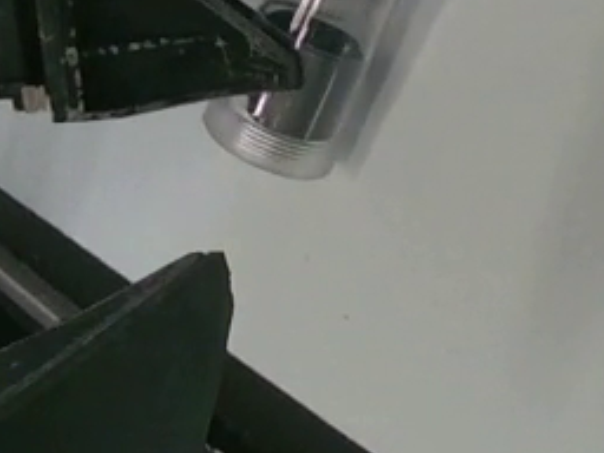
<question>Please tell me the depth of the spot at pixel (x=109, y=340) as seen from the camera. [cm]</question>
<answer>11.2 centimetres.</answer>
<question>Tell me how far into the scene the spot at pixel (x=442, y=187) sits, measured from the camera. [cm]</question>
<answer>Its depth is about 36.4 centimetres.</answer>
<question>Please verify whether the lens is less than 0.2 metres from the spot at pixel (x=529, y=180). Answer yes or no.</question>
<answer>No.</answer>
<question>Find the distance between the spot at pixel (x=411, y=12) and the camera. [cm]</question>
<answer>Estimated at 38.4 centimetres.</answer>
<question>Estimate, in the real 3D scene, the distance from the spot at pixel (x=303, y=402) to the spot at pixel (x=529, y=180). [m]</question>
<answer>roughly 0.143 metres</answer>
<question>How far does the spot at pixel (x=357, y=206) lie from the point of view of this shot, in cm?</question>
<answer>39.5 centimetres from the camera.</answer>
